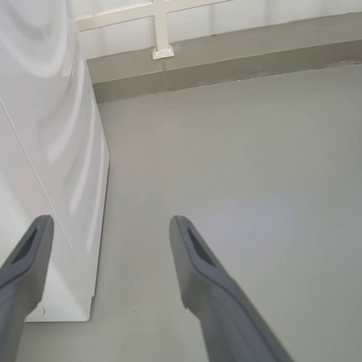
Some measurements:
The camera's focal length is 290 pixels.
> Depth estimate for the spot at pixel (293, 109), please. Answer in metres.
0.852 metres
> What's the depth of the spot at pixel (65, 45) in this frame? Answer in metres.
0.416 metres
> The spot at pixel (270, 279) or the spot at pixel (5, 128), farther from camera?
the spot at pixel (270, 279)
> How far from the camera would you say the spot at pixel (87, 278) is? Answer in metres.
0.423 metres
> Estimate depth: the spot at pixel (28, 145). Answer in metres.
0.263 metres
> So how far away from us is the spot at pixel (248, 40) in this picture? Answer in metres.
1.010 metres
